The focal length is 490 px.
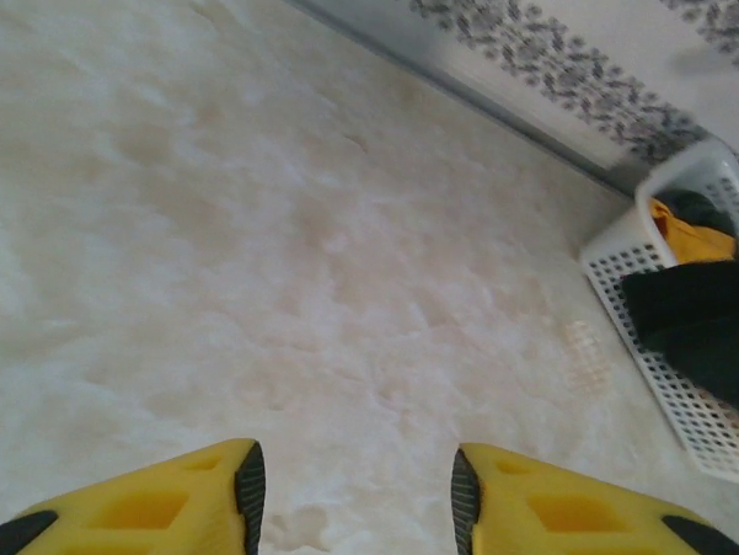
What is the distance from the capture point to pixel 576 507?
71 mm

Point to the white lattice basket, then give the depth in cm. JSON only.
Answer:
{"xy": [609, 254], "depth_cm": 49.4}

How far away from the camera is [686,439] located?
0.514 m

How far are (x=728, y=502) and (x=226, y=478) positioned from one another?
66.2 centimetres

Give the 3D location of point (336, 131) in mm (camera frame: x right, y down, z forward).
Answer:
(-29, -127, 424)

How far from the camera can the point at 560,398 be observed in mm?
457

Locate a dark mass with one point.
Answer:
(695, 321)

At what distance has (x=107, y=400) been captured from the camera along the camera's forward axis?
0.879ft

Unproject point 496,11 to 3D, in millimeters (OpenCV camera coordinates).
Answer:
(121, -254, 470)

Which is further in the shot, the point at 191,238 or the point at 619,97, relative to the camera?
the point at 619,97

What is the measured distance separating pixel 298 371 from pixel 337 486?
8.1cm

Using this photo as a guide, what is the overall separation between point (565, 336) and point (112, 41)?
469mm

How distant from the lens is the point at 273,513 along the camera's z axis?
0.963 feet

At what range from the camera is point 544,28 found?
0.480 m

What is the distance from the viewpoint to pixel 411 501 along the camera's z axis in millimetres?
344

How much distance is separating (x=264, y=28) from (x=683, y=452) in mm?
604

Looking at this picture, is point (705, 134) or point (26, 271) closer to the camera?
point (26, 271)

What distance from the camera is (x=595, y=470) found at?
45.1 cm

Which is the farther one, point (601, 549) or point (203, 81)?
point (203, 81)
